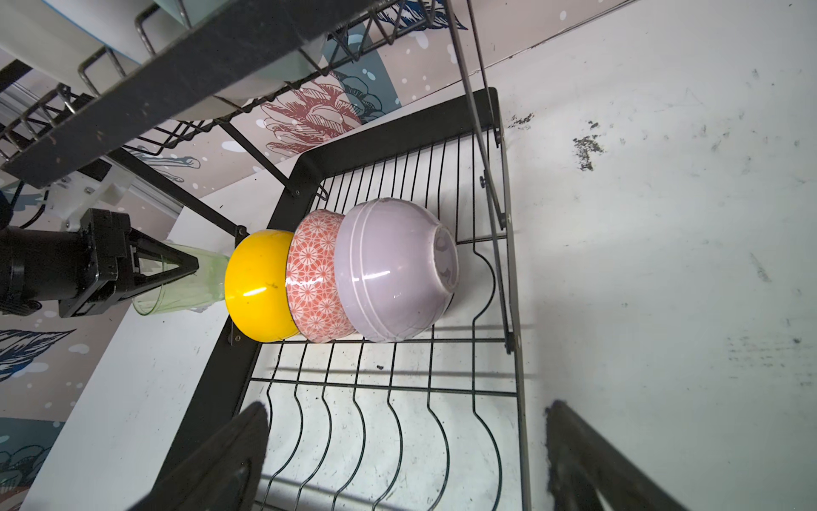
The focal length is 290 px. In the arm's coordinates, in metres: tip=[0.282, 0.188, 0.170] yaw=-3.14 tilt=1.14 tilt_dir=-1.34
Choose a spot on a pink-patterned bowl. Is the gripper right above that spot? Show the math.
Pink-patterned bowl: pixel (321, 322)
Where the gripper would land: (500, 444)
Gap right in the picture: about -0.110 m
Gap up in the picture: about 0.077 m
Picture right, in the arm's axes = (cos(yaw), sin(yaw)) = (cos(-3.14), sin(-3.14)) = (-1.000, -0.002)
Picture up, in the arm's axes = (-sin(yaw), cos(yaw)) = (0.002, -1.000)
Move = gap right * picture right + gap up * picture up = -0.110 * (-1.000, -0.002) + 0.077 * (0.002, -1.000) = (0.110, -0.077) m
Target = tip + move = (0.282, 0.188) + (0.110, -0.077) = (0.392, 0.111) m
Length of the move = sqrt(0.110^2 + (-0.077)^2) = 0.134 m
Lined up (within 0.02 m)? 0.134 >= 0.02, so no
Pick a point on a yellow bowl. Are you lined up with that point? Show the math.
Yellow bowl: pixel (256, 267)
Where the gripper would land: (500, 444)
Gap right in the picture: about -0.169 m
Gap up in the picture: about 0.126 m
Picture right, in the arm's axes = (cos(yaw), sin(yaw)) = (cos(-3.14), sin(-3.14)) = (-1.000, -0.002)
Picture up, in the arm's axes = (-sin(yaw), cos(yaw)) = (0.002, -1.000)
Move = gap right * picture right + gap up * picture up = -0.169 * (-1.000, -0.002) + 0.126 * (0.002, -1.000) = (0.169, -0.126) m
Target = tip + move = (0.282, 0.188) + (0.169, -0.126) = (0.451, 0.062) m
Length of the move = sqrt(0.169^2 + (-0.126)^2) = 0.211 m
Lined up (within 0.02 m)? 0.211 >= 0.02, so no
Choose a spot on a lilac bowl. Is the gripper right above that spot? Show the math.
Lilac bowl: pixel (395, 247)
Where the gripper would land: (500, 444)
Gap right in the picture: about -0.029 m
Gap up in the picture: about 0.103 m
Picture right, in the arm's axes = (cos(yaw), sin(yaw)) = (cos(-3.14), sin(-3.14)) = (-1.000, -0.002)
Picture up, in the arm's axes = (-sin(yaw), cos(yaw)) = (0.002, -1.000)
Move = gap right * picture right + gap up * picture up = -0.029 * (-1.000, -0.002) + 0.103 * (0.002, -1.000) = (0.029, -0.103) m
Target = tip + move = (0.282, 0.188) + (0.029, -0.103) = (0.311, 0.085) m
Length of the move = sqrt(0.029^2 + (-0.103)^2) = 0.107 m
Lined up (within 0.02 m)? 0.107 >= 0.02, so no
